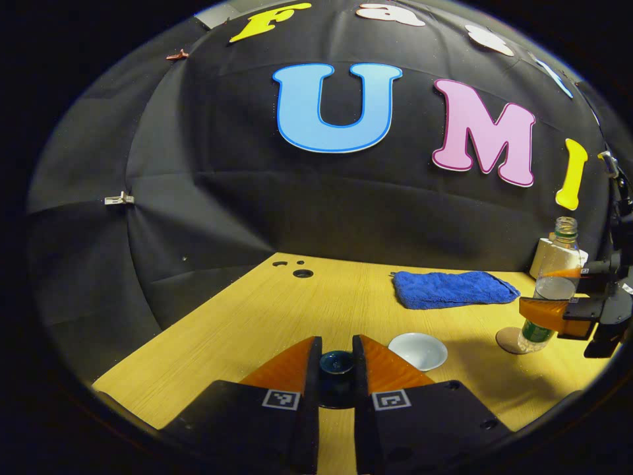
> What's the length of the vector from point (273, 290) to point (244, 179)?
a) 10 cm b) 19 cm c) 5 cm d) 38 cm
d
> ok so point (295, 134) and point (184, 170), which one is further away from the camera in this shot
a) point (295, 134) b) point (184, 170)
b
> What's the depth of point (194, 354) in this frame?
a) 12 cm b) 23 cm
b
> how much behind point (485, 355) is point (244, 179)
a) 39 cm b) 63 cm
a
